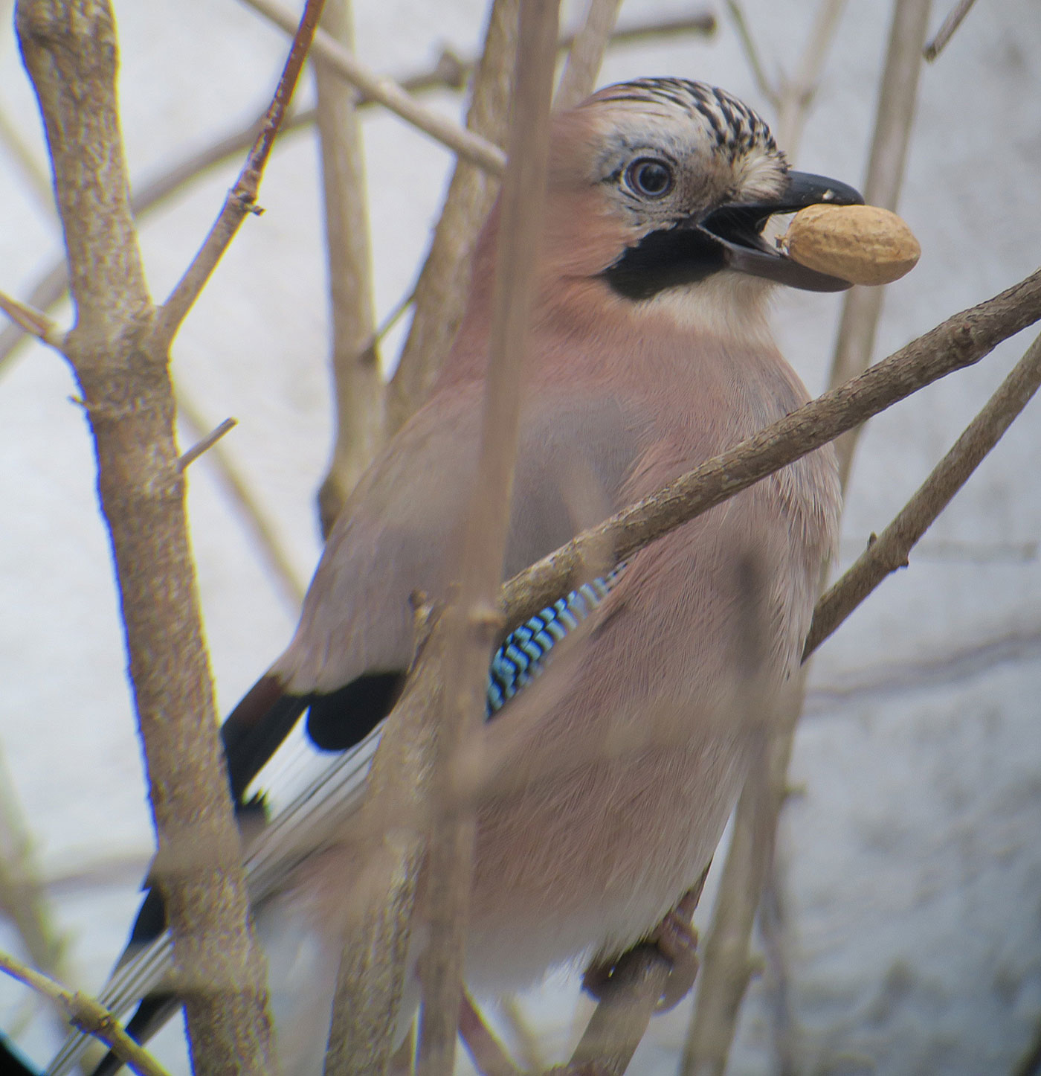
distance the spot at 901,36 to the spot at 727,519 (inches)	5
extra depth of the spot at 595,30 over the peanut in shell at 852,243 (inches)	2
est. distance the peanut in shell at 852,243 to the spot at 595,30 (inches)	4
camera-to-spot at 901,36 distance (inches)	16
